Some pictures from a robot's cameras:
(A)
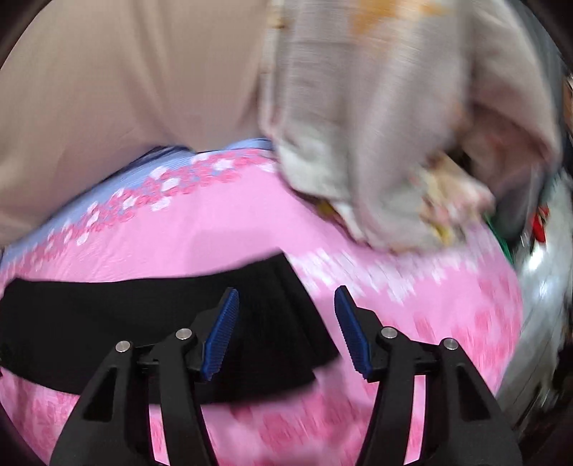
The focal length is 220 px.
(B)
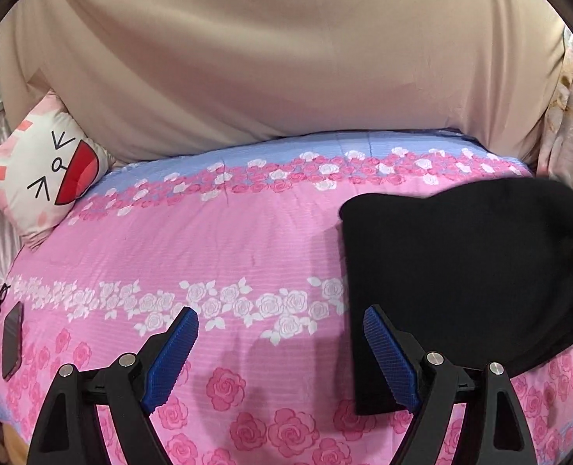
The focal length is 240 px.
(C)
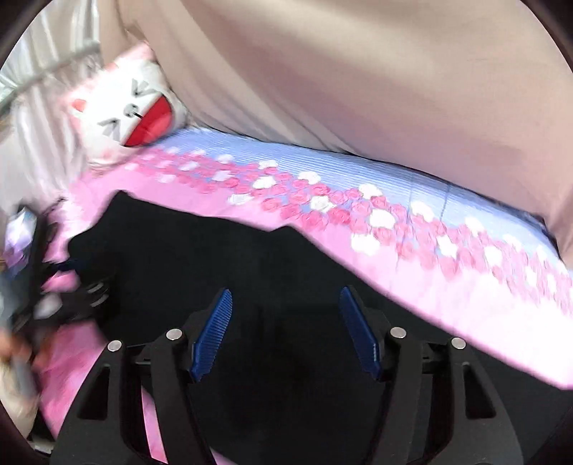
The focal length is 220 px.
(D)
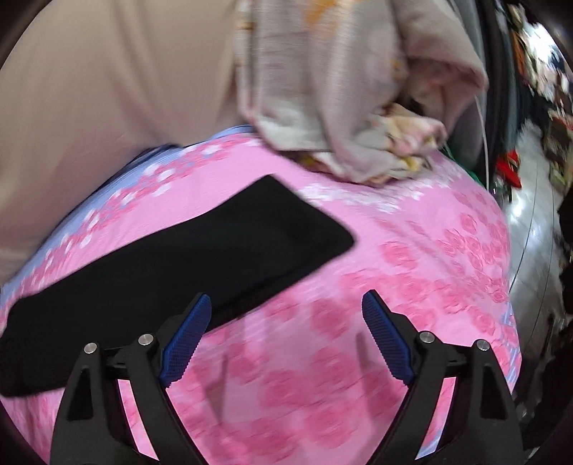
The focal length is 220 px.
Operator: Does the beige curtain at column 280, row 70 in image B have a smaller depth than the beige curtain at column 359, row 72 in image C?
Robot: Nope.
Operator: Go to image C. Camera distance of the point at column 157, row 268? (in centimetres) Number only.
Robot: 22.0
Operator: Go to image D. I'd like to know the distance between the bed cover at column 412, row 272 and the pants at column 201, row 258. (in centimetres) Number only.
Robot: 19.0
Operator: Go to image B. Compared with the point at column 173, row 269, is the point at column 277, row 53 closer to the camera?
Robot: Nope.
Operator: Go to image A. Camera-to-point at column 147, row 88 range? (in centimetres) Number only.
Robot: 27.3
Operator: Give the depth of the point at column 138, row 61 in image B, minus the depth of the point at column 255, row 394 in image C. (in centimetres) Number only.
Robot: 21.6
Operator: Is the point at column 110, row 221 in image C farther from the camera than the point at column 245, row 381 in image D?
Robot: Yep.
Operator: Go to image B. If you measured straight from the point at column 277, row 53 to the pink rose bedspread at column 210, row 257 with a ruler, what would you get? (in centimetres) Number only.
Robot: 37.7
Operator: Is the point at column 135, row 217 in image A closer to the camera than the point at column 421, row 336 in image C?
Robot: Nope.
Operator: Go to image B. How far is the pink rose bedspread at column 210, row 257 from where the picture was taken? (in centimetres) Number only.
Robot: 29.6
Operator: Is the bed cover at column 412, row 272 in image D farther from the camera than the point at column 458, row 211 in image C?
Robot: Nope.
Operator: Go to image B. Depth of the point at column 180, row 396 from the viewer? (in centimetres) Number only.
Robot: 16.3
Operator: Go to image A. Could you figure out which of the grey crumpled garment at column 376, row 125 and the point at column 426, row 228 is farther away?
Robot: point at column 426, row 228
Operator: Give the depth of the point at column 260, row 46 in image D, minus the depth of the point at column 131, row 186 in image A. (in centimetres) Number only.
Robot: -12.1
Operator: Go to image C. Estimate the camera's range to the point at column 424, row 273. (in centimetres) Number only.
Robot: 21.4
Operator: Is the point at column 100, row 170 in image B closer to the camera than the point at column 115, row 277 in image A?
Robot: Nope.
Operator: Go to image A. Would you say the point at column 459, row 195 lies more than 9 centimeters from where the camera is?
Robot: Yep.
